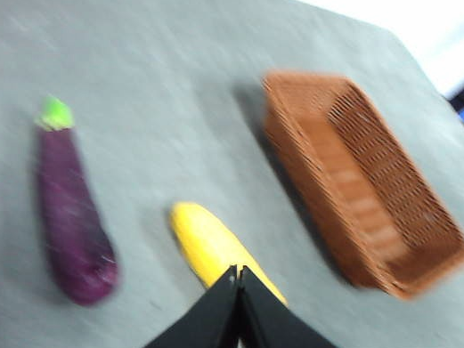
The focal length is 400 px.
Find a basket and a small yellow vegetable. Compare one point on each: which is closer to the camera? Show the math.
Basket: pixel (393, 238), depth ≈ 51.1 cm
Small yellow vegetable: pixel (210, 246), depth ≈ 33.1 cm
Compare the depths: 33.1 < 51.1
Closer: small yellow vegetable
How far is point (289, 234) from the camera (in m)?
0.43
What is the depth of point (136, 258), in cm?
32.5
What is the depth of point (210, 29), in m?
0.57
